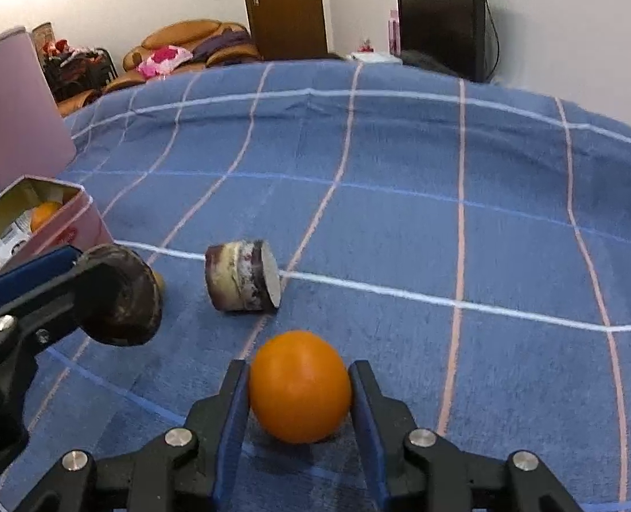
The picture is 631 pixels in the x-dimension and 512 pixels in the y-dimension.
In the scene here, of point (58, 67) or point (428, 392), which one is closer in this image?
point (428, 392)

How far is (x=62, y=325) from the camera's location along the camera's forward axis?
85 mm

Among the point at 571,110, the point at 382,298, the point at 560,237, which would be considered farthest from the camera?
the point at 571,110

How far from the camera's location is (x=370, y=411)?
0.089 metres

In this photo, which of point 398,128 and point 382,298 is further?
point 398,128

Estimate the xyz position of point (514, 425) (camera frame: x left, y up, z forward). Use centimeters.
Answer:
(-8.1, -6.6, 11.2)

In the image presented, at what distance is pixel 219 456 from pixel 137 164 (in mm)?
323

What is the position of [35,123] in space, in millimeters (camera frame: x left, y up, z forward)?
(341, 174, 310)

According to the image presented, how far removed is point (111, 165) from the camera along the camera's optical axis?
327 mm

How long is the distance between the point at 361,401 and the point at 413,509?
0.038 metres

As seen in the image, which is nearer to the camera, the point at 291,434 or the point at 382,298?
the point at 291,434

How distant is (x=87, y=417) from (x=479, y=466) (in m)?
0.159

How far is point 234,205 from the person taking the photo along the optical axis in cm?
23.9

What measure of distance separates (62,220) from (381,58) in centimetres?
214.8

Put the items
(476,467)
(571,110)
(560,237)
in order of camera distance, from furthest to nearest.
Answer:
1. (571,110)
2. (560,237)
3. (476,467)

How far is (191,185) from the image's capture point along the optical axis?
26.8cm

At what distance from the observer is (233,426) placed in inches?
3.29

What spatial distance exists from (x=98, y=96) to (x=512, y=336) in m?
3.958

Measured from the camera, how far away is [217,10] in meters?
3.225

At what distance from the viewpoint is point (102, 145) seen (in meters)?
0.369

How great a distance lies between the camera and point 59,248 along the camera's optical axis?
114mm

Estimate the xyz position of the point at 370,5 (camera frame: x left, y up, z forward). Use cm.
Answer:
(-49.0, 211.7, 238.6)

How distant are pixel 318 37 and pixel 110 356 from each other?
4.550 m
